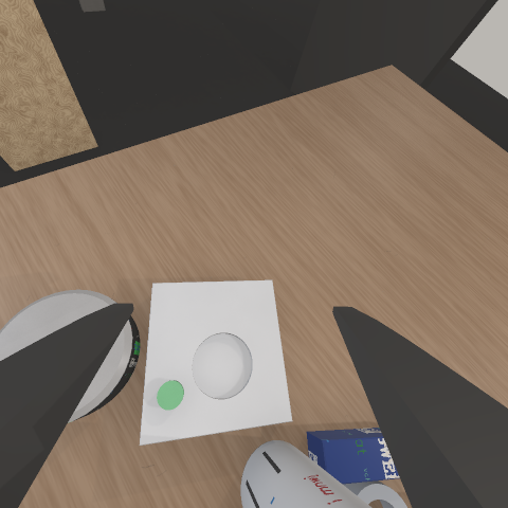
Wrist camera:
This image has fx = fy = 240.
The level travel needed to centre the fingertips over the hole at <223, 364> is 1.0 inches.
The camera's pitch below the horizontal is 61°.
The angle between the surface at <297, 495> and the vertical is 0°.
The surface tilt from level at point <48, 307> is 0°.
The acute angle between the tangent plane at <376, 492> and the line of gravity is 90°.
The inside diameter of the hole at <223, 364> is 1.8 inches.
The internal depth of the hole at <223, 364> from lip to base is 0.2 inches.
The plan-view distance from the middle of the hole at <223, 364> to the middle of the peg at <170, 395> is 1.6 inches.
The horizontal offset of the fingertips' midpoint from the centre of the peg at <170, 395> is 2.1 inches.
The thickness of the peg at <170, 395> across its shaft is 0.7 inches.
